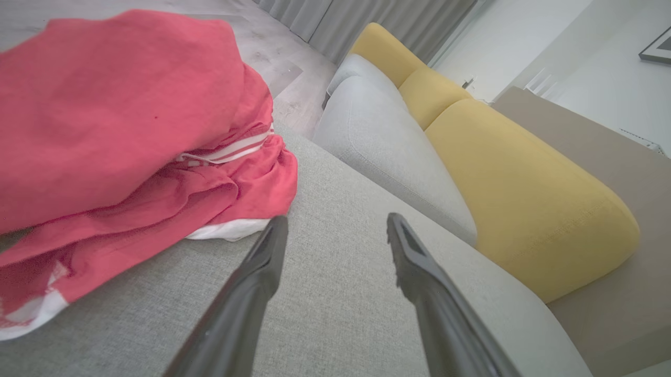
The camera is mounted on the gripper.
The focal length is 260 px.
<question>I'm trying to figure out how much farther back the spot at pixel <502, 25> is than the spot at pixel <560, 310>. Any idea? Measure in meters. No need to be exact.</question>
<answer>1.3 m.</answer>
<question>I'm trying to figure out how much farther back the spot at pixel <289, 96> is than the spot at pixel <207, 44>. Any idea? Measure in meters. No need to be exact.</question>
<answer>1.4 m.</answer>
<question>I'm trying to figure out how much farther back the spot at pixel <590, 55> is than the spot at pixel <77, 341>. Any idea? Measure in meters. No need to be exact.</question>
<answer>1.4 m.</answer>
